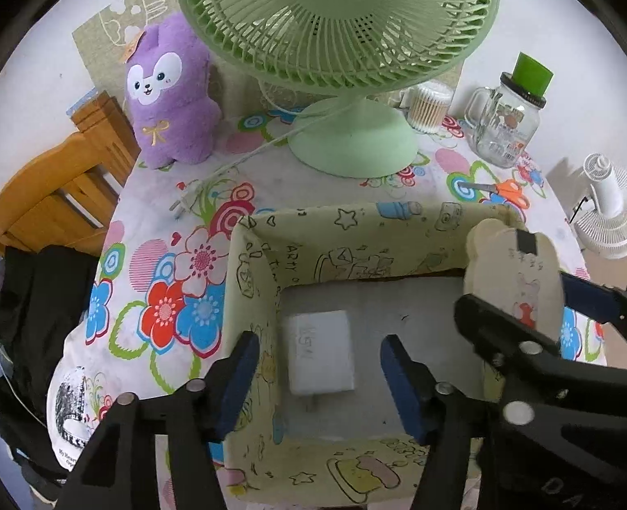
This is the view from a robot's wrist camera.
At what distance from the camera does the purple plush near <172, 96> appear? 0.224 m
Give an estimate of the distance between the pale green fabric box near <356, 227> and point <334, 232>. 0.013 m
What's the 3D distance the purple plush near <172, 96> to point <529, 294>? 0.373 m
Not the pixel distance, the real one: how far is point <269, 92> from point <351, 428>? 0.433 m
dist point <415, 68> to point <172, 339>? 0.312 m
